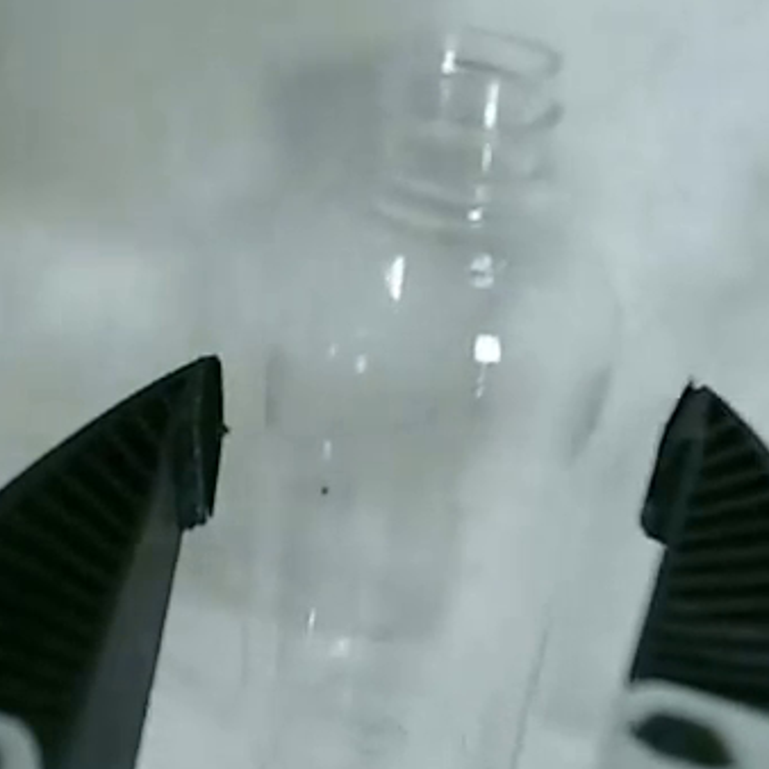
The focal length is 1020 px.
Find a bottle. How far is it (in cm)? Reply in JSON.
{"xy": [449, 312], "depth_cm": 13.9}
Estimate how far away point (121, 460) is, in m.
0.117
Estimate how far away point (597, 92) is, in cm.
12.4
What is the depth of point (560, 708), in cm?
17.3
